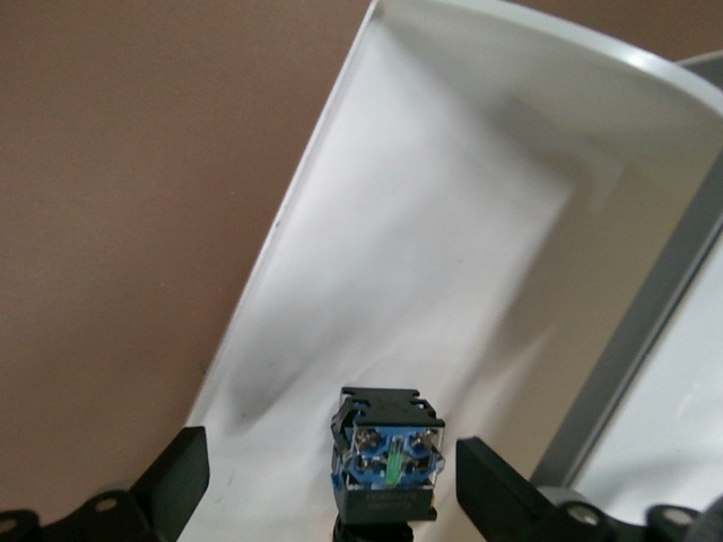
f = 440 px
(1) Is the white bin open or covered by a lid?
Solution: The white bin is open.
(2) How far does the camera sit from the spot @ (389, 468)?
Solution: 0.149 m.
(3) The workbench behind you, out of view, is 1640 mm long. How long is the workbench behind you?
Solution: 1640 mm
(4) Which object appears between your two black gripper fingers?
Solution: The small black and blue component
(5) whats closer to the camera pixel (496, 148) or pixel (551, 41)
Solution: Pixel (551, 41).
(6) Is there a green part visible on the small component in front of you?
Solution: Yes, a green part is visible on the small component.
